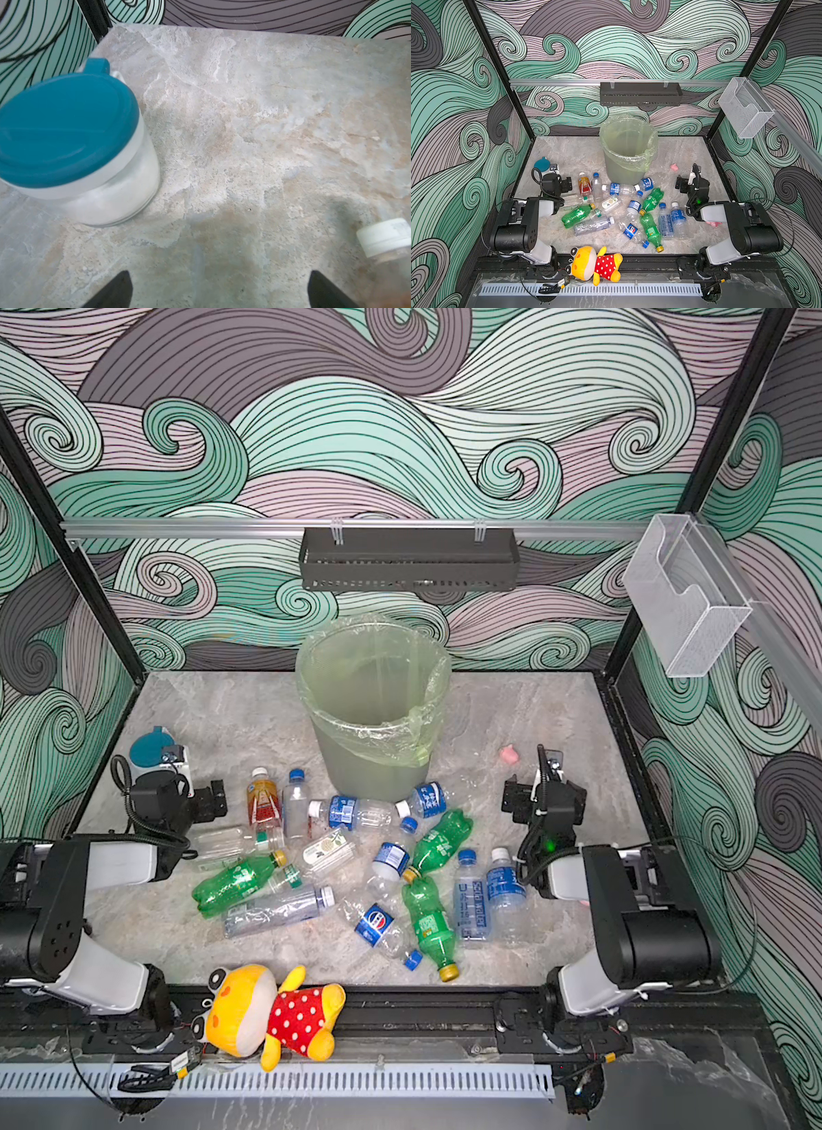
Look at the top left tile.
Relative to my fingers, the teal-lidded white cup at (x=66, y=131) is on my left.
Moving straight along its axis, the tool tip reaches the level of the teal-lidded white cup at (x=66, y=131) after 5 centimetres.
